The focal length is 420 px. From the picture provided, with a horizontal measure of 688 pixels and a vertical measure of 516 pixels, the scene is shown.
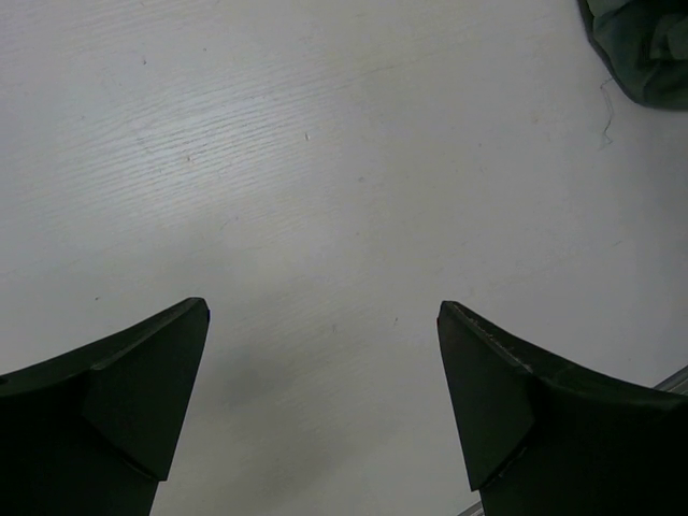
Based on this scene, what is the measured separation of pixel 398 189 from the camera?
347 mm

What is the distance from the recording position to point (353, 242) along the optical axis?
337mm

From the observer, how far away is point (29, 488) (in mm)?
69

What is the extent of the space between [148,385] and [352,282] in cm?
24.0

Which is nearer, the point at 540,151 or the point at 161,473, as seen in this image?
the point at 161,473

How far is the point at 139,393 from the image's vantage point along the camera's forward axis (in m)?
0.10

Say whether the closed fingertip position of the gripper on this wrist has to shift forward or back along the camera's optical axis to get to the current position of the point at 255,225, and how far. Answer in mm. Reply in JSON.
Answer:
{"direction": "forward", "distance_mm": 166}

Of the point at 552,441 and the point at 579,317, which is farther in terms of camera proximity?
the point at 579,317

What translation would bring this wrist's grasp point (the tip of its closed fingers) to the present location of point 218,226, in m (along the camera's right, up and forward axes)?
(-0.080, 0.043, 0.158)

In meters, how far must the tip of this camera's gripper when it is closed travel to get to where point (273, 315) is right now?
0.18

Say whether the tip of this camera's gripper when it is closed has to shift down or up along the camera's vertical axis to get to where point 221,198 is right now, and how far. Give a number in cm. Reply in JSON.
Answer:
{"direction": "up", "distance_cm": 6.3}

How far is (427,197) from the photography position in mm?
354

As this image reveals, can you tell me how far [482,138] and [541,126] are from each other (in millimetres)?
65

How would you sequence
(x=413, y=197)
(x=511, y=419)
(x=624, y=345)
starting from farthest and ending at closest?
(x=624, y=345) > (x=413, y=197) > (x=511, y=419)

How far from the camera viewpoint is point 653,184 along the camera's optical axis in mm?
423

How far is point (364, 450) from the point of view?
1.131 feet

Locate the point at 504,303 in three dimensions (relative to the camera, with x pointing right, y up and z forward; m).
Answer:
(0.152, -0.037, 0.378)

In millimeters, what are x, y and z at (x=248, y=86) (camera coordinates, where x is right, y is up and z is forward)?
(-64, 130, 311)

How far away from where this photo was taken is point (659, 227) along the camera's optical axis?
16.78 inches

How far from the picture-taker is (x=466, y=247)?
1.199 ft

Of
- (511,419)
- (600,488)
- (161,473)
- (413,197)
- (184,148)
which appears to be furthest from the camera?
(413,197)

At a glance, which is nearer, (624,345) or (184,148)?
(184,148)

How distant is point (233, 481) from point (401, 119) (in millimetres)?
312

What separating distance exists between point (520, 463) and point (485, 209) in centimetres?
31.5

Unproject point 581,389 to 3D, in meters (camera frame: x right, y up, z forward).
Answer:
(0.041, -0.022, 0.071)

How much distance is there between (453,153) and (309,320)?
0.19 meters

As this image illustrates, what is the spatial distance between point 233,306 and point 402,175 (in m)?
0.17
